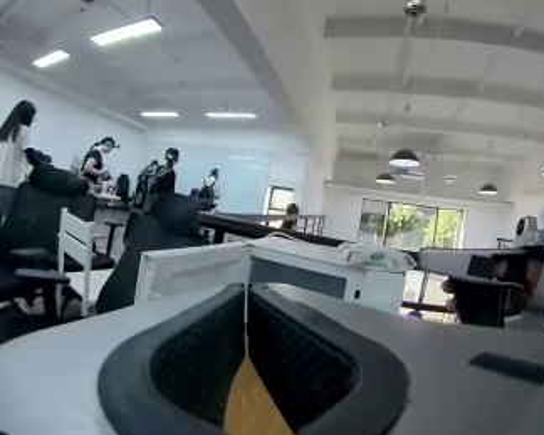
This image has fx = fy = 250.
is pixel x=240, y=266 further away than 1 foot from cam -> Yes.
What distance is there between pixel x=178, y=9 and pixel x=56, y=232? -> About 10.7 feet.
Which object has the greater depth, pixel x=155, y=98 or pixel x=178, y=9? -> Pixel x=155, y=98.
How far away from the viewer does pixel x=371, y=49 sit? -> About 10.3 feet.
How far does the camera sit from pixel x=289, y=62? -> About 6.7 feet.
